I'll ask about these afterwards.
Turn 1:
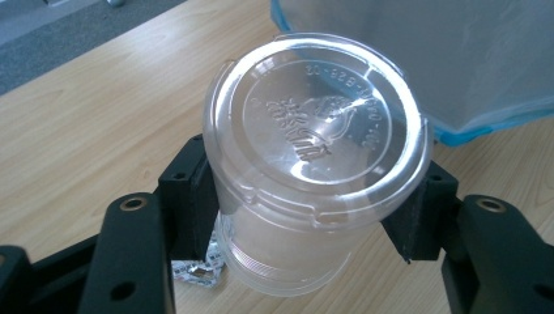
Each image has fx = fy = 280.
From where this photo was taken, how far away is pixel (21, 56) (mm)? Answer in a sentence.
Pixel (21, 56) sits 1191 mm from the camera.

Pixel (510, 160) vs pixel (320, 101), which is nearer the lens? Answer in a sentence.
Pixel (510, 160) and pixel (320, 101) differ in depth, and the closer of them is pixel (320, 101).

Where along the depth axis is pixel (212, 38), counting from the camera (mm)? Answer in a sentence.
The z-distance from the camera to pixel (212, 38) is 386 mm.

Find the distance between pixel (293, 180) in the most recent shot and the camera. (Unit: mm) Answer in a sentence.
By my estimate, pixel (293, 180) in the most recent shot is 75 mm from the camera.

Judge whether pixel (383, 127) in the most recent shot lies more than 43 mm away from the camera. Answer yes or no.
yes

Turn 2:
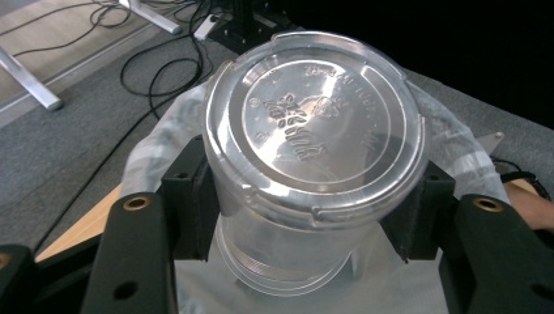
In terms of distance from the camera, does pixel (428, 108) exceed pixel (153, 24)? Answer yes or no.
no

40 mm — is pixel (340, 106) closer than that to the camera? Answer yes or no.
no

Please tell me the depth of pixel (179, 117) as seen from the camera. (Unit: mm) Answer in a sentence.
The camera sees pixel (179, 117) at a depth of 204 mm.

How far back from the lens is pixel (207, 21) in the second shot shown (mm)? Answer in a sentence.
Seen from the camera, pixel (207, 21) in the second shot shown lies at a depth of 1712 mm.

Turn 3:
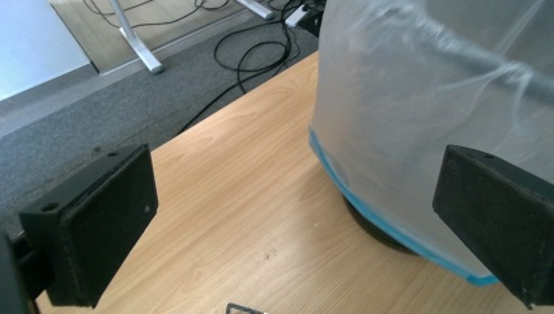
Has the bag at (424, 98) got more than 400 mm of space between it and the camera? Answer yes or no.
no

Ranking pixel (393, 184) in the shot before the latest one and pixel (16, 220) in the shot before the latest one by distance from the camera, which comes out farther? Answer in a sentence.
Between pixel (16, 220) in the shot before the latest one and pixel (393, 184) in the shot before the latest one, the one that lies farther from the camera is pixel (16, 220) in the shot before the latest one.

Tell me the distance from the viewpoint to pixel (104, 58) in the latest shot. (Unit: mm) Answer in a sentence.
The depth at pixel (104, 58) in the latest shot is 1596 mm.

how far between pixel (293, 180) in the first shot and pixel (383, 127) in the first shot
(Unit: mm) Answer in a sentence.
As the crow flies, pixel (293, 180) in the first shot to pixel (383, 127) in the first shot is 31 mm.

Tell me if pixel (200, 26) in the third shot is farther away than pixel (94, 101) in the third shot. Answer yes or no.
yes

